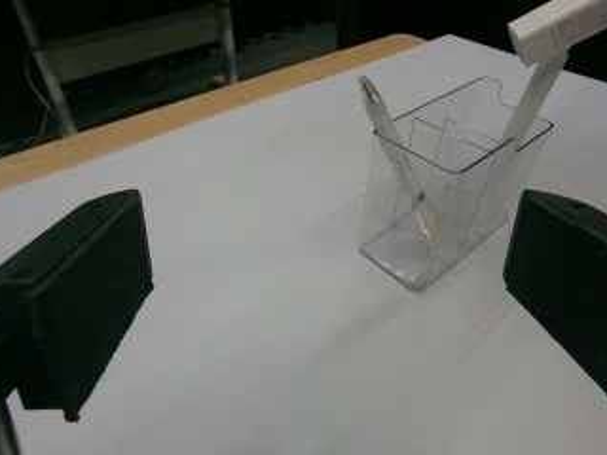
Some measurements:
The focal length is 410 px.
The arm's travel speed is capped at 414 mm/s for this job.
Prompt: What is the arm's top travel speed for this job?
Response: 414 mm/s

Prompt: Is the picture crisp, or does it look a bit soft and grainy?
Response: It looks a bit soft and grainy, with a dark background behind the table.

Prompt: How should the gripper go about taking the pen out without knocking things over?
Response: Grip it near its upper end and lift it along its slant so it clears the rim without tipping the holder.

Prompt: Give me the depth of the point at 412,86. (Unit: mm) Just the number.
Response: 539

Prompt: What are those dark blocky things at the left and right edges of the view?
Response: The gripper's fingers

